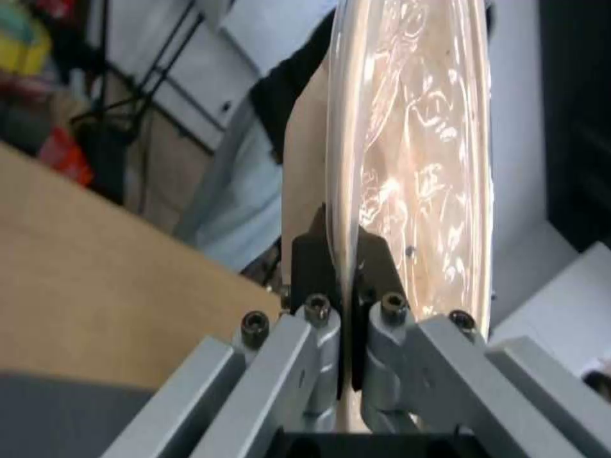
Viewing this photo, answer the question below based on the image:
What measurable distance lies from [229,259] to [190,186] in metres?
1.503

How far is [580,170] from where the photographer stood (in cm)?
439.1

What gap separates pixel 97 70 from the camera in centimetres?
195.6

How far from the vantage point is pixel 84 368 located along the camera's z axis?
0.390 m

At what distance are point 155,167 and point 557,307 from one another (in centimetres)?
561.5

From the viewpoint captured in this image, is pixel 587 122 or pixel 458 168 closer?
pixel 458 168

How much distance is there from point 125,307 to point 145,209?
1.608 metres

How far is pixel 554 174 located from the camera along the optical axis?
443.3 centimetres

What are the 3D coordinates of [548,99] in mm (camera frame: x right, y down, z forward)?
(3139, -1256, 3980)

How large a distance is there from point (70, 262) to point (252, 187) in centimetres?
71.5

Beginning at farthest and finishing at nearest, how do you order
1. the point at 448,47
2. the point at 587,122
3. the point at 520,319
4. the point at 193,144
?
the point at 520,319, the point at 587,122, the point at 193,144, the point at 448,47

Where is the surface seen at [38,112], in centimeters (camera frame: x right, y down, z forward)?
(-57.2, -18.8, 66.1)

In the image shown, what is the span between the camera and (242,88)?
2878 mm

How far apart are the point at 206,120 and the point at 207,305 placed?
2567 millimetres

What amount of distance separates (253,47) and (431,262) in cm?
271.5

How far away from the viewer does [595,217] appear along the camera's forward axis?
4424 millimetres

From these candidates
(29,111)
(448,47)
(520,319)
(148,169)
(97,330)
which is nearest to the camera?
(448,47)

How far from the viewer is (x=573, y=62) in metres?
3.769

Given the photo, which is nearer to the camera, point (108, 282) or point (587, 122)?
point (108, 282)

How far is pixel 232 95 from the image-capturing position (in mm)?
2890

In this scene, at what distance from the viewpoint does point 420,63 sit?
0.170 m

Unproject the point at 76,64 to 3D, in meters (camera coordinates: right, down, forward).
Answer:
(-1.340, -0.725, 1.810)

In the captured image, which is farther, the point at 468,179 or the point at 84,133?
the point at 84,133
